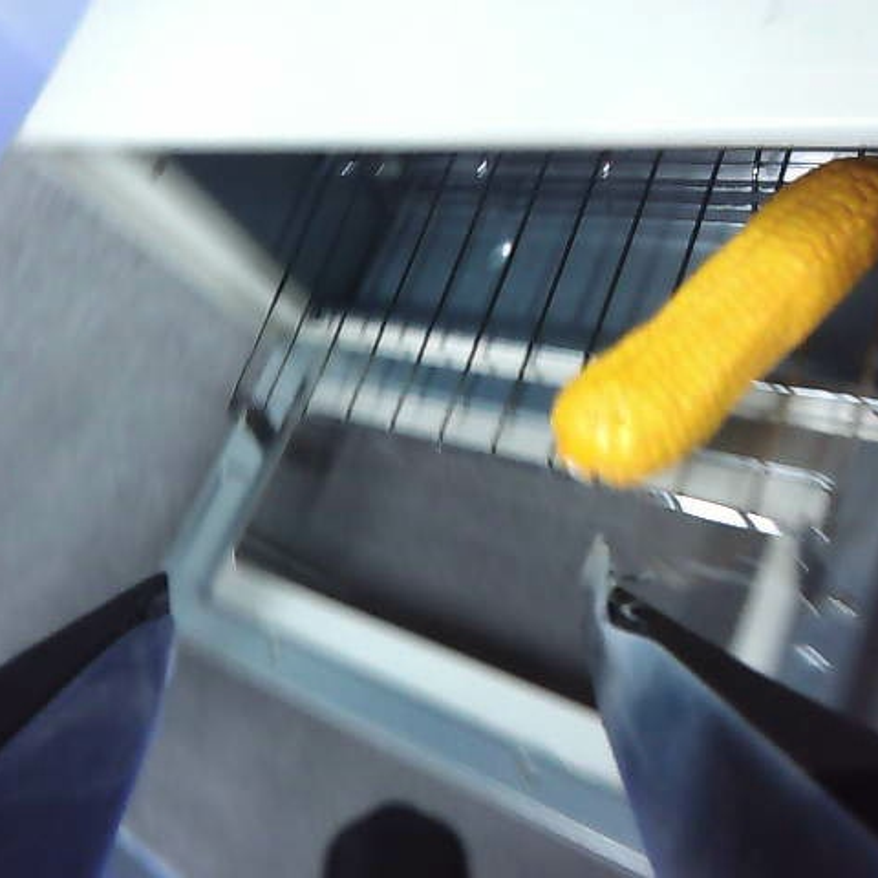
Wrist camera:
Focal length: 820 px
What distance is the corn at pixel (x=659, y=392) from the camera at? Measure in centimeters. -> 23.2 cm
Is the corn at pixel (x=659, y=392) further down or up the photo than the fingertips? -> up
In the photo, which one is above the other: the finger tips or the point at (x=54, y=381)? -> the point at (x=54, y=381)
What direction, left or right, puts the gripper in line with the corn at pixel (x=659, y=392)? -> right
